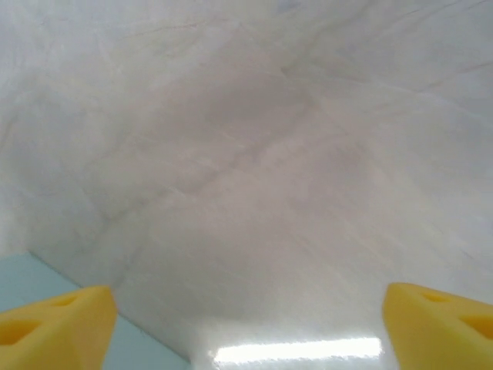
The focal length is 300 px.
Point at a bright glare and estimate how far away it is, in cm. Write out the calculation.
Location: (360, 347)
Edges: (216, 353), (381, 347)
Apparent size = √((381 − 216)² + (353 − 347)²) = 165 px
Physical size ≈ 9.7 cm
Depth = focal length × physical size ÷ apparent size = 300 × 9.7 ÷ 165 = 17.6 cm
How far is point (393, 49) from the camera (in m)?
0.149
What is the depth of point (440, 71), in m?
0.144
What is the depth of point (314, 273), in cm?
16.8
